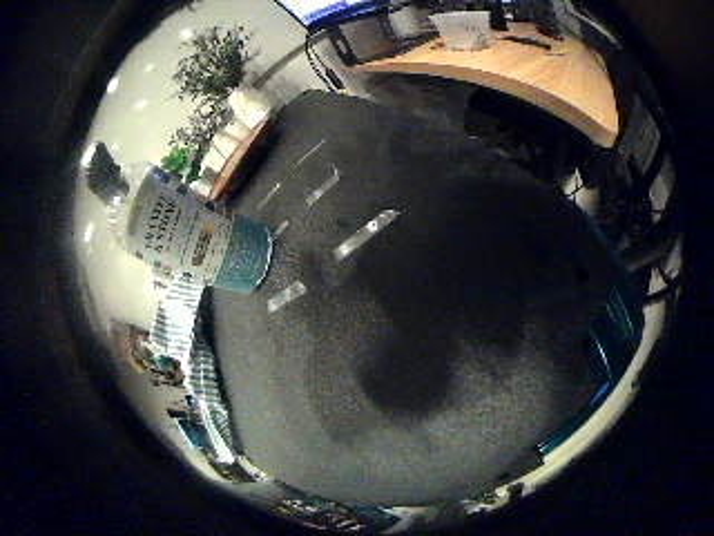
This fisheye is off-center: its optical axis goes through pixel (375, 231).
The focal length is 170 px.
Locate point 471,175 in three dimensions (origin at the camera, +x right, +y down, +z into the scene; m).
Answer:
(0.054, -0.029, 0.090)

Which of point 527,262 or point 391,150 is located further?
point 391,150

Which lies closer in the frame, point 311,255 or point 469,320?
point 469,320

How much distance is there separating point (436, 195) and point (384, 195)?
1.30 inches

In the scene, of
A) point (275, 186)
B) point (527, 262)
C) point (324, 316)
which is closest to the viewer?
point (527, 262)

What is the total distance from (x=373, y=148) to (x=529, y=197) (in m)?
0.118

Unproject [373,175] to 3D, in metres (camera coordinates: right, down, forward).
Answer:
(-0.005, -0.037, 0.121)

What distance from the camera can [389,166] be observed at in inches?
4.68

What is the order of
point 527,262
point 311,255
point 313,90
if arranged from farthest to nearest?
point 313,90
point 311,255
point 527,262

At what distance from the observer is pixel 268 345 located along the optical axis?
99 mm

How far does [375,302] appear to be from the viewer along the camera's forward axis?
0.083 metres

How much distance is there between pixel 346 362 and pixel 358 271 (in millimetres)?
53

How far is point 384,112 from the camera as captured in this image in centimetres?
15.4

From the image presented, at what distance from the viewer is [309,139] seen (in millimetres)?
205

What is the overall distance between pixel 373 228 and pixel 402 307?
48 millimetres

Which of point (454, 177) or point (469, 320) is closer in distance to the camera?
point (469, 320)

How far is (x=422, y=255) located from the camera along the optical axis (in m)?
0.084

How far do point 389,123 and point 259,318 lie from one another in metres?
0.210

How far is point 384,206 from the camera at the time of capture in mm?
106

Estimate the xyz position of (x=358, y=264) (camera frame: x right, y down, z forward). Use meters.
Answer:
(-0.013, 0.023, 0.096)

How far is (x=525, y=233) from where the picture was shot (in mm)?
66

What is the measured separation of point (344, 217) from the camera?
4.56 inches

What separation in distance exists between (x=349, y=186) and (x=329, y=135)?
0.337ft
